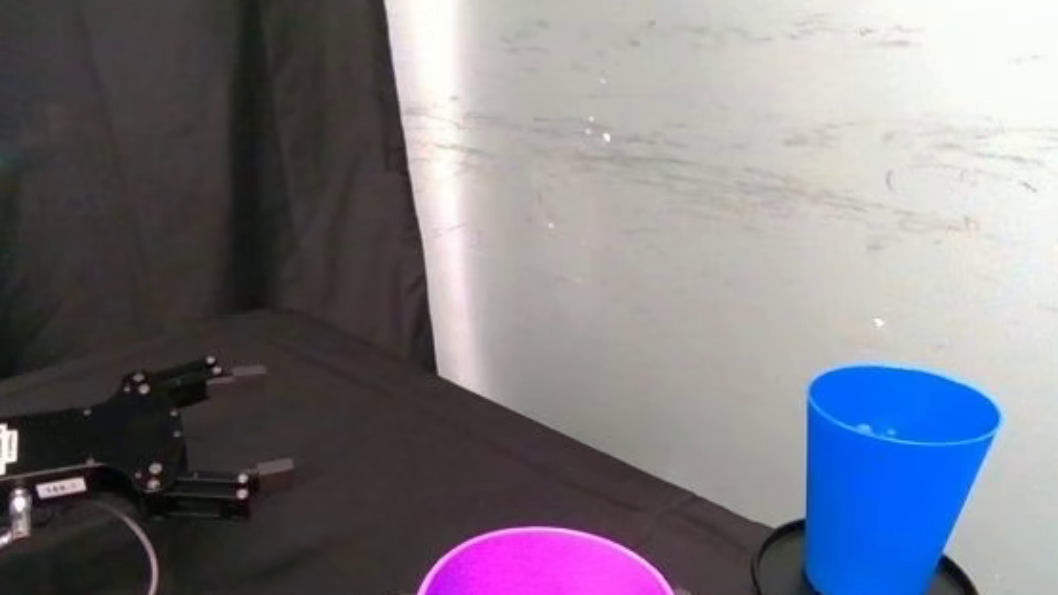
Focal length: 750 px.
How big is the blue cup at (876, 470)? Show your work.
Actual size ≈ 9.5 cm
Edge pixels: (822, 594), (920, 370)
Size in pixels = √((920 − 822)² + (594 − 370)²) = 244 px
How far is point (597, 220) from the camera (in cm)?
88.5
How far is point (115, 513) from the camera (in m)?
0.519
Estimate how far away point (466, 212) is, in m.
1.050
